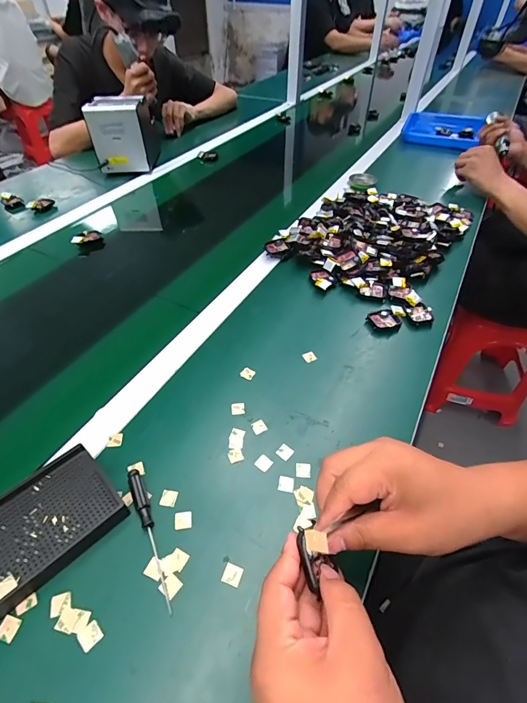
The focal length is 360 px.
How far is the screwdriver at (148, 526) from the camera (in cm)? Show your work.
Edge pixels: (133, 468), (169, 614)
Actual size across the view ≈ 14.2 cm
Size in pixels = √((169 − 133)² + (614 − 468)²) = 150 px
Depth = focal length × actual size / size in pixels = 360 × 14.2 / 150 = 34.1 cm
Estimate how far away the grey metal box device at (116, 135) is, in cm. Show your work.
Edge pixels: (89, 135), (159, 135)
Actual size across the view ≈ 17.7 cm
Size in pixels = 159 − 89 = 70 px
Depth = focal length × actual size / size in pixels = 360 × 17.7 / 70 = 91.0 cm
